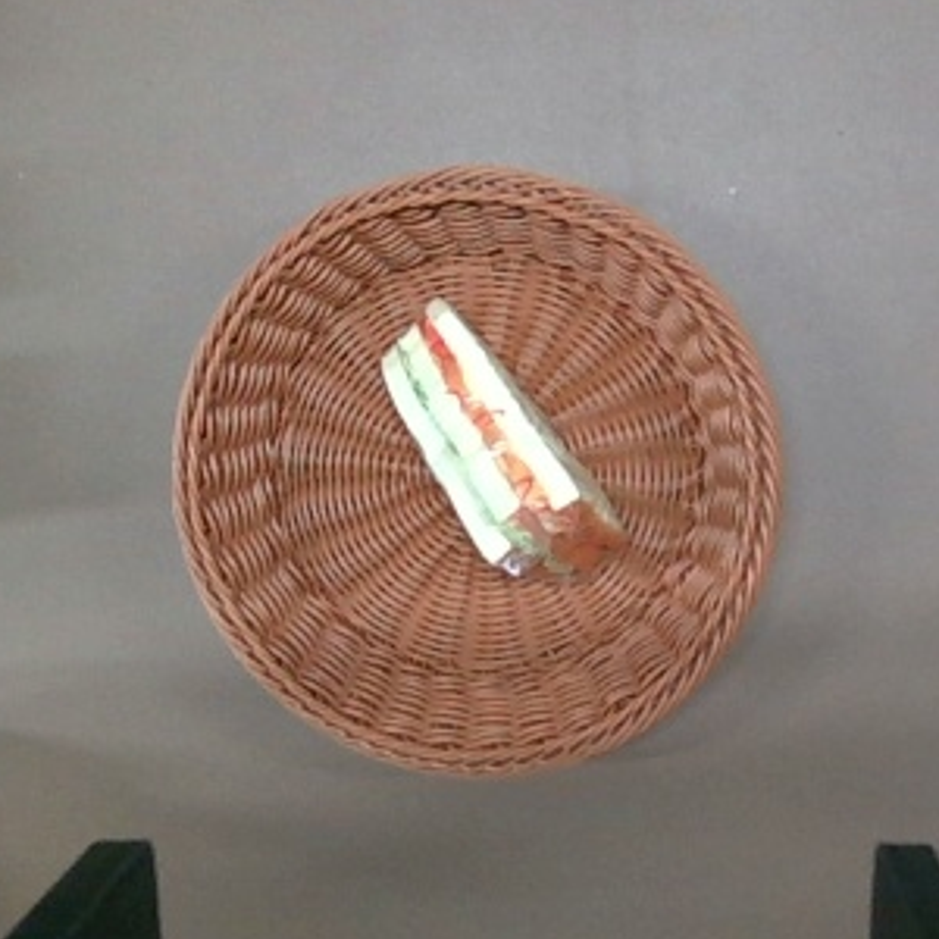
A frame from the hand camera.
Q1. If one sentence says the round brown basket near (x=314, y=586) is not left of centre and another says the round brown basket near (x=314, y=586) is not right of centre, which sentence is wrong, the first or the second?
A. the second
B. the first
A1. B. the first

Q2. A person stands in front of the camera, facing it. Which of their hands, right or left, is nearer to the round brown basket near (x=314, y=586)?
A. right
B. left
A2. A. right

